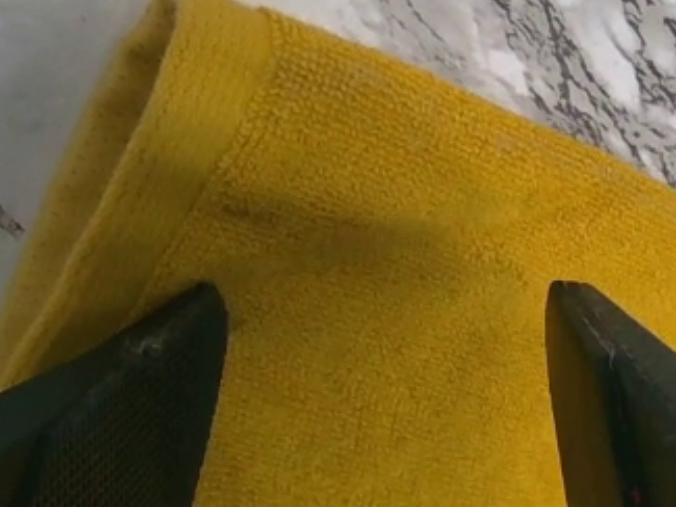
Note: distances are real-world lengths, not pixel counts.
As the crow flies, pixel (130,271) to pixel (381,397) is 0.06 meters.
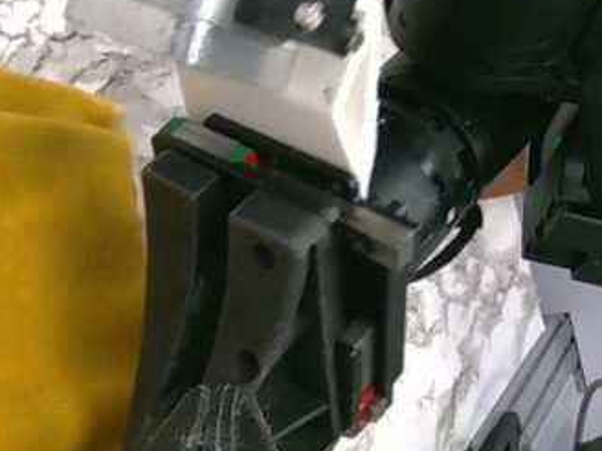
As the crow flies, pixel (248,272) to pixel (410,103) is 0.09 meters.
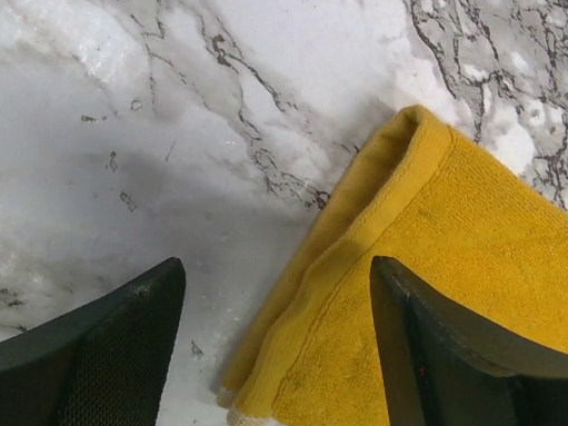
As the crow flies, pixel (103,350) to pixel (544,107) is 0.18 meters.
